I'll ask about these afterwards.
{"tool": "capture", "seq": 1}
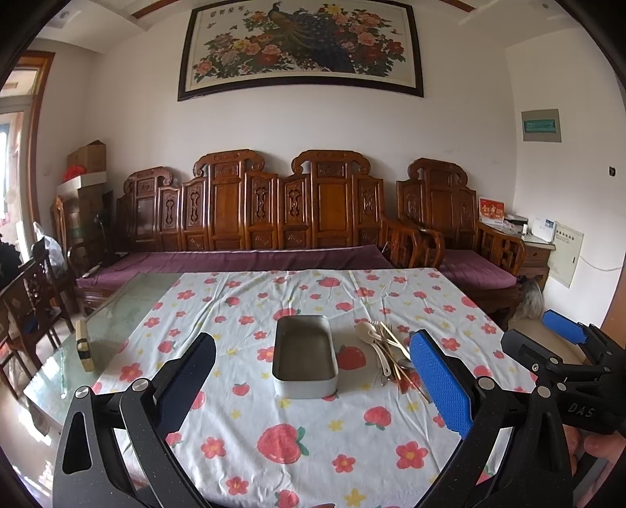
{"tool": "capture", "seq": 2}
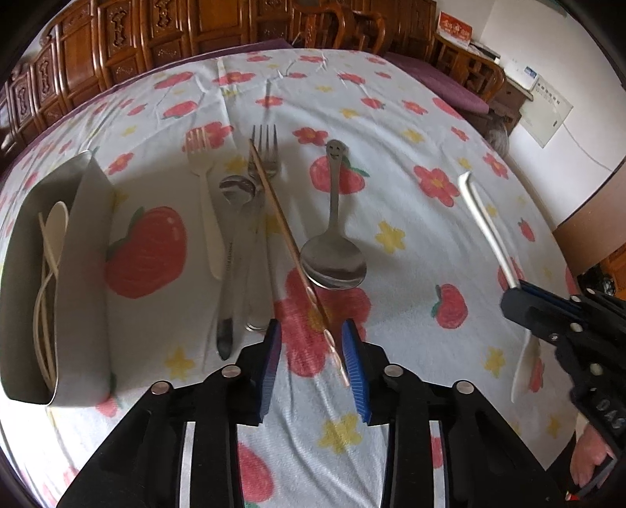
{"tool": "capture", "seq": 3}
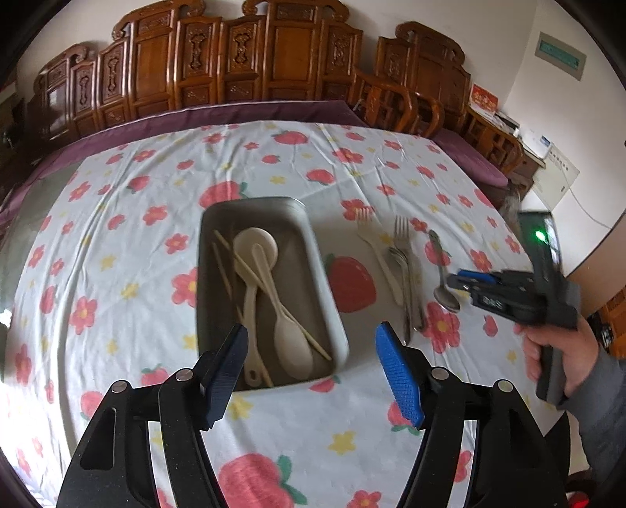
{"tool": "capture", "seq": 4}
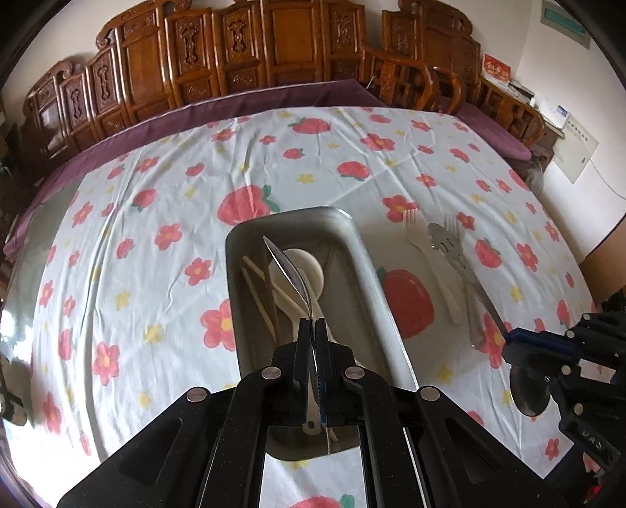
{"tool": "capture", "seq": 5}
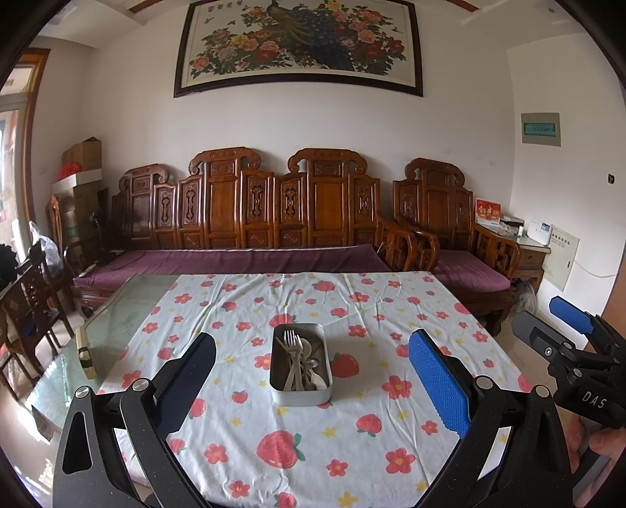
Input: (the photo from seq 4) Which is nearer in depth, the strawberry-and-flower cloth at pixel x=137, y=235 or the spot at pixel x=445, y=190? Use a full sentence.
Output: Comparing the strawberry-and-flower cloth at pixel x=137, y=235 and the spot at pixel x=445, y=190, the smaller distance from the camera belongs to the strawberry-and-flower cloth at pixel x=137, y=235.
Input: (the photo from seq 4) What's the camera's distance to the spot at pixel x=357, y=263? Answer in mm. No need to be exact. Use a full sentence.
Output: The image puts the spot at pixel x=357, y=263 at a depth of 233 mm.
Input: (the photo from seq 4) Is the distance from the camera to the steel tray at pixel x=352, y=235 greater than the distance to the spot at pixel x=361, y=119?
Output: no
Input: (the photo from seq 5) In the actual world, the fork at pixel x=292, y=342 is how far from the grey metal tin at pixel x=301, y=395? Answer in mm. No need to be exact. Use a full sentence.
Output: The 3D distance between the fork at pixel x=292, y=342 and the grey metal tin at pixel x=301, y=395 comes to 157 mm.
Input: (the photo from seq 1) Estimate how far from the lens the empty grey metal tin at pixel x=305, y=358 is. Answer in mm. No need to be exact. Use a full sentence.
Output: The estimated depth of the empty grey metal tin at pixel x=305, y=358 from the camera is 510 mm.
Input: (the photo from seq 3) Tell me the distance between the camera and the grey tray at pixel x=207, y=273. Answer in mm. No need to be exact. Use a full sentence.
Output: The grey tray at pixel x=207, y=273 is at a depth of 241 mm.
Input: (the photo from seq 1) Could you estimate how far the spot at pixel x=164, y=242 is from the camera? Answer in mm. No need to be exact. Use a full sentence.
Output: The distance from the camera to the spot at pixel x=164, y=242 is 1534 mm.
